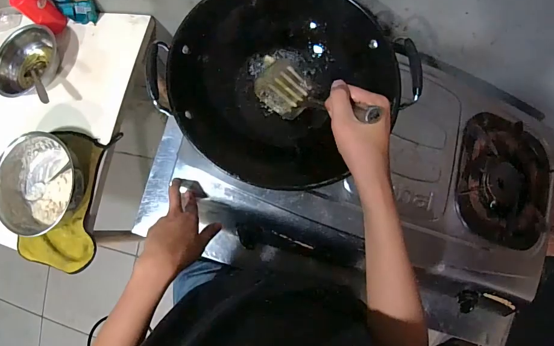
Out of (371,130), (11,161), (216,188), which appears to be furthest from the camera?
(11,161)

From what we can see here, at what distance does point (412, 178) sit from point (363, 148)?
0.248m

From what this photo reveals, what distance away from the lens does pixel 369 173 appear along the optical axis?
367mm

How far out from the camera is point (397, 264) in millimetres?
376

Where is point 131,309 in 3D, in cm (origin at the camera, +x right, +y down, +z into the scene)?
(-16.3, 15.3, 37.5)

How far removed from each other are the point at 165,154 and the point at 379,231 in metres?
0.459

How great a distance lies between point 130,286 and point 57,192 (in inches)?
16.86

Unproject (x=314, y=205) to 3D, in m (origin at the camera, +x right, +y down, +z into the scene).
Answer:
(0.057, 0.048, 0.565)

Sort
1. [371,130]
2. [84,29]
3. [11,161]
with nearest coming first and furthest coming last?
[371,130]
[11,161]
[84,29]

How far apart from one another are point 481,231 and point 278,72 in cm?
42.1

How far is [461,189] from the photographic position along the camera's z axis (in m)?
0.578

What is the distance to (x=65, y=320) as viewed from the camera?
1367 millimetres

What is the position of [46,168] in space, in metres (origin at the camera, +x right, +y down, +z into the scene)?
(-0.506, -0.027, 0.714)

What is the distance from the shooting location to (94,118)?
2.414ft

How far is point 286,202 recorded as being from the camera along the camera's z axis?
0.565 metres

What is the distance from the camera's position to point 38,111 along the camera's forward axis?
2.412 ft

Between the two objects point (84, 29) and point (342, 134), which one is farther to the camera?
point (84, 29)

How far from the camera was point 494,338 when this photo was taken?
0.657 m

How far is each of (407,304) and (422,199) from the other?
0.775 feet

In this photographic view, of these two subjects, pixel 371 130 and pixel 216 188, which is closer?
pixel 371 130

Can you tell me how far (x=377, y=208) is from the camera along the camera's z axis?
1.215 ft

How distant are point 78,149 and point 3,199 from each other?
0.671 ft
